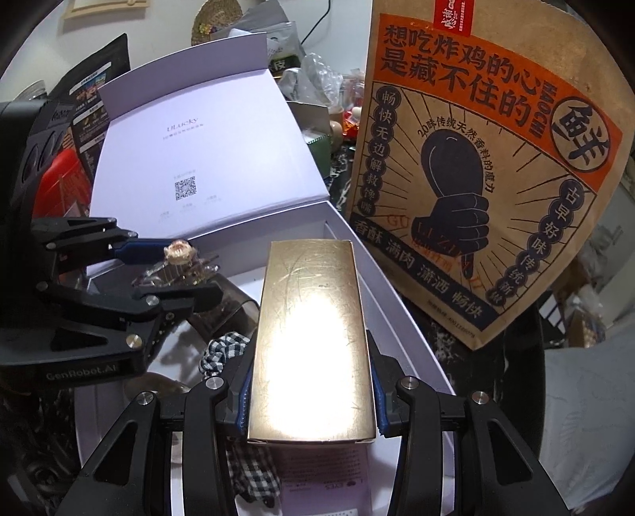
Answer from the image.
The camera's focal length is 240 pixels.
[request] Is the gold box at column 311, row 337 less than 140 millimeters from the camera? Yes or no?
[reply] yes
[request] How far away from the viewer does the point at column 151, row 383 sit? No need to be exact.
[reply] about 110 millimeters
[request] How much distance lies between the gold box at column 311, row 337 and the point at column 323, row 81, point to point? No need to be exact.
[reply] about 343 millimeters
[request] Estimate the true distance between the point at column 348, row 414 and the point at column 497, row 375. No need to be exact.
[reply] about 162 millimeters
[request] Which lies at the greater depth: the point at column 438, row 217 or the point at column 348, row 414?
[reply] the point at column 438, row 217
